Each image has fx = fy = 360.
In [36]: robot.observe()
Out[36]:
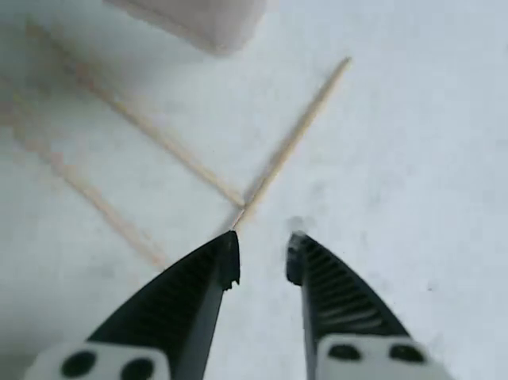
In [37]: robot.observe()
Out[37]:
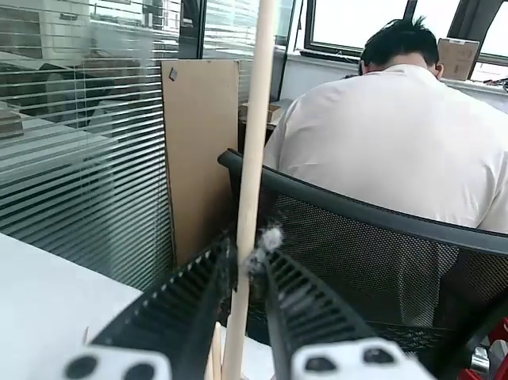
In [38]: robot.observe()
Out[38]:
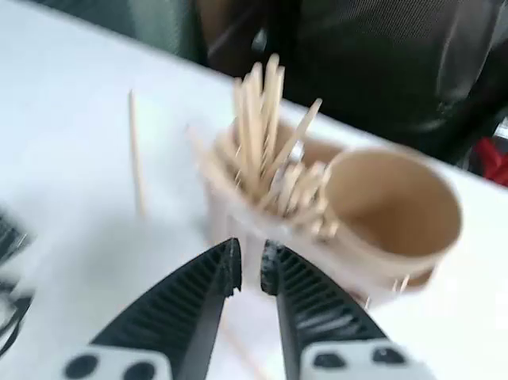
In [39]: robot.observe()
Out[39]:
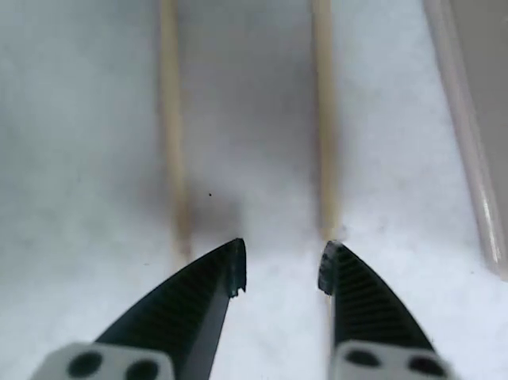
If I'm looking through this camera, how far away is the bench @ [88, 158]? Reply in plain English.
Somewhere near 13.5 centimetres.
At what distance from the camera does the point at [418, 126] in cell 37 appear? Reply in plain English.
63.4 centimetres, roughly.
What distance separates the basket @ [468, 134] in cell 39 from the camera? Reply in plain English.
Depth: 14.8 centimetres.
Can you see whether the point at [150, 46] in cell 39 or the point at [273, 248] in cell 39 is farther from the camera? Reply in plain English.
Farther: the point at [273, 248] in cell 39
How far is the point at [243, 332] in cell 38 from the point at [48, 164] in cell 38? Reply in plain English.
~27.8 centimetres
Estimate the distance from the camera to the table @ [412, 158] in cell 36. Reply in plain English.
Depth: 25.5 centimetres.
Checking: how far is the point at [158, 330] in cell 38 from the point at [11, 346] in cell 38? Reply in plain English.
Around 29.7 centimetres, point to point.
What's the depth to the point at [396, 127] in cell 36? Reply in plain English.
Its depth is about 25.4 centimetres.
